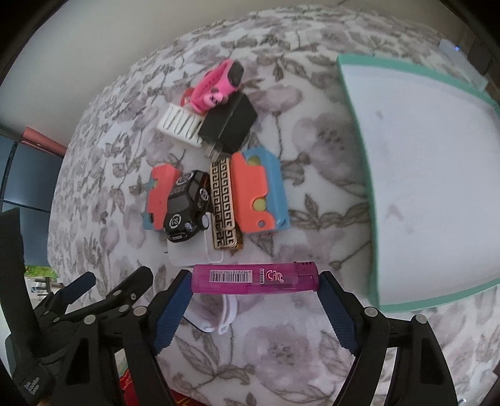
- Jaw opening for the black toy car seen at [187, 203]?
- about 1.4 inches
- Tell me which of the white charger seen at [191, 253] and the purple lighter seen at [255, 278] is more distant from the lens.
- the white charger
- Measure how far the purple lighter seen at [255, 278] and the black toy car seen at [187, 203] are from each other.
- about 2.9 inches
